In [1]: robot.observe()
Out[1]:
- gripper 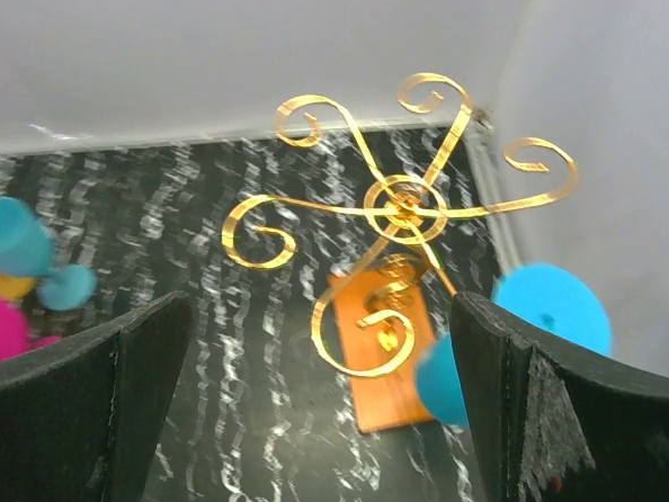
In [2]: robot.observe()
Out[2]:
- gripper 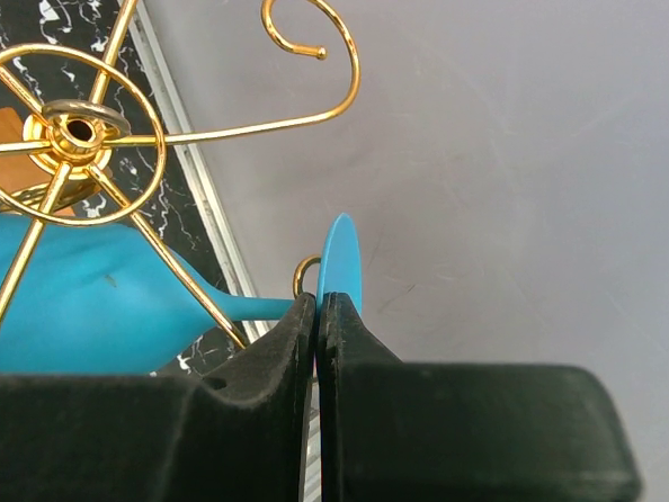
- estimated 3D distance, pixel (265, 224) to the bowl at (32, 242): 14.8 inches
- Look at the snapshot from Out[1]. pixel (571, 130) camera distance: 20.2 inches
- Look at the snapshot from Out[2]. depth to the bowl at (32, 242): 5.2 inches
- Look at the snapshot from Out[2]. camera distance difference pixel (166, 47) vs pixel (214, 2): 2.8 inches
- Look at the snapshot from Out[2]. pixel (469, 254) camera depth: 12.7 inches
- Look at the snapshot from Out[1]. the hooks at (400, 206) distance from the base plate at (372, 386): 12.2 inches
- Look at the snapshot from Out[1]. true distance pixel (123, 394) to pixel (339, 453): 19.1 inches
